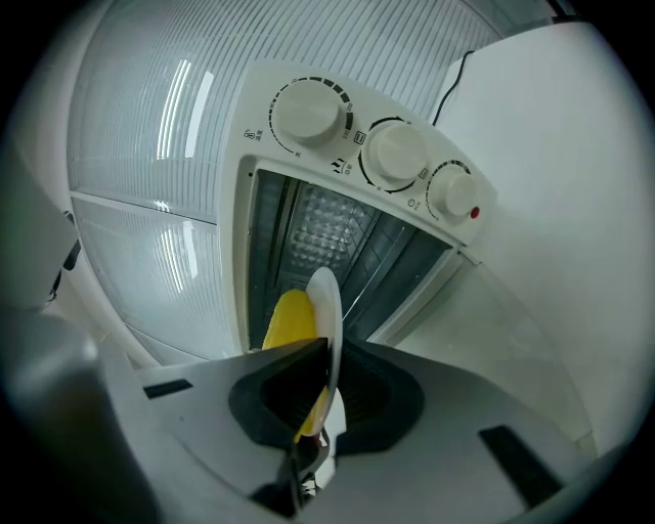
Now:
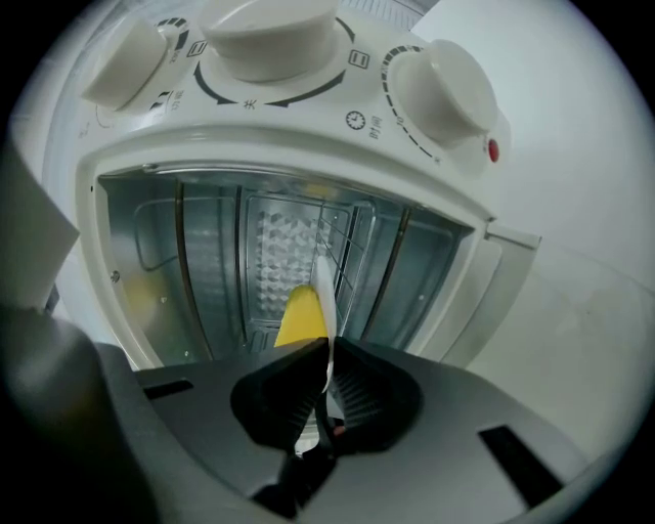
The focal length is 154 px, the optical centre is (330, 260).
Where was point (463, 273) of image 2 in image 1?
[440, 269]
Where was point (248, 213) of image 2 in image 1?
[300, 187]
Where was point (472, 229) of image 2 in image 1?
[451, 247]
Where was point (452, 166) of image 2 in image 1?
[444, 221]
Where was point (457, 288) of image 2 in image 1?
[436, 276]
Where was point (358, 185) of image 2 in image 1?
[402, 220]
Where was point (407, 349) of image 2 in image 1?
[399, 307]
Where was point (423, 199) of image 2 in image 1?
[427, 231]
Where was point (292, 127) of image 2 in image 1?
[389, 201]
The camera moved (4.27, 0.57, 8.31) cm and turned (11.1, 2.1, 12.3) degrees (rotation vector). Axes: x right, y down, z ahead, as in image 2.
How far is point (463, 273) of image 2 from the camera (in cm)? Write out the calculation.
Same point in image 1: (440, 269)
Lens distortion: too large to triangulate
Estimated depth ≈ 8.4 cm
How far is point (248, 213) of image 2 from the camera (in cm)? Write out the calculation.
Same point in image 1: (300, 187)
Lens distortion: too large to triangulate
Estimated depth ≈ 24.3 cm
